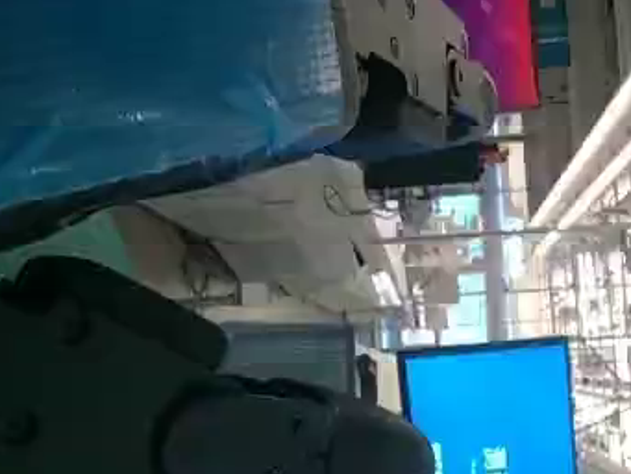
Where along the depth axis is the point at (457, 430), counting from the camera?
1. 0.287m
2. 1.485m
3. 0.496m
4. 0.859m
2. 1.485m
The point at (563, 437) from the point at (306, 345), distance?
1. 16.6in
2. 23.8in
2. 23.8in
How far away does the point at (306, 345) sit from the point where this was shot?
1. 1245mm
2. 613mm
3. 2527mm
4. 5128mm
1. 1245mm
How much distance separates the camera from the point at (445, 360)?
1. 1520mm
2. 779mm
1. 1520mm
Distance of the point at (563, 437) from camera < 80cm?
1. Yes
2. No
2. No
